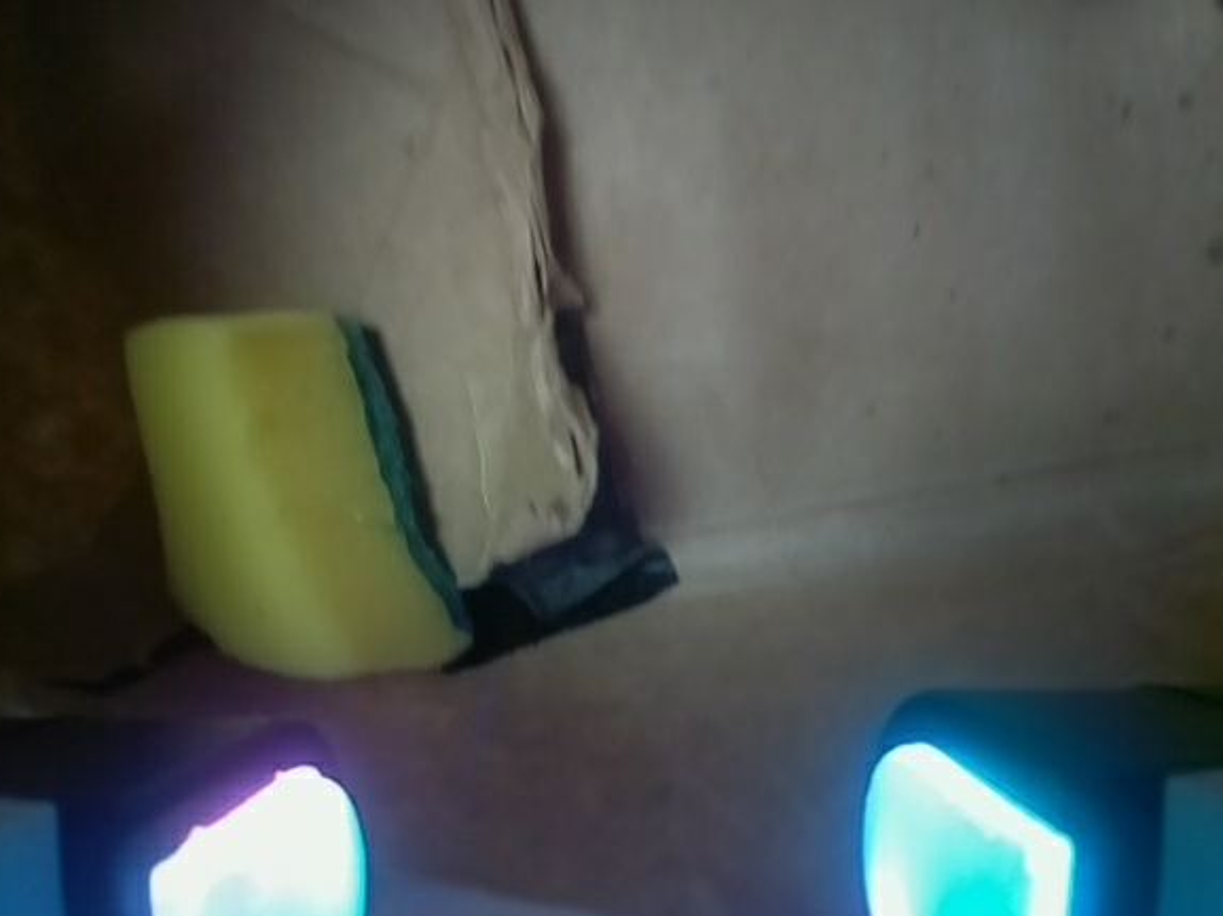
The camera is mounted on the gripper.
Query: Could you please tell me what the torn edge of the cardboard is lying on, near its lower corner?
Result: A piece of black material
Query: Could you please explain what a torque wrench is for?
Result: It tightens bolts or nuts to a specific, controlled torque.
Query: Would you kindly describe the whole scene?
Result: A yellow sponge with a dark green scouring layer rests on the left, beside a torn-edged piece of tan cardboard and some black material. The surface around them is brownish and dimly lit. Two gripper fingertips glowing bright white and cyan show at the bottom corners.
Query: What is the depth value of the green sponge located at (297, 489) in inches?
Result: About 4.3 in from the camera.
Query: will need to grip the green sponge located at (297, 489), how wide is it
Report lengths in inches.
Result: Around 1.6 in, I'd say.
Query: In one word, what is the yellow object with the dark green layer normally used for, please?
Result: Cleaning
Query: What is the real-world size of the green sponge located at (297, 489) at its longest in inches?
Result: Around 2.3 in, longest side.
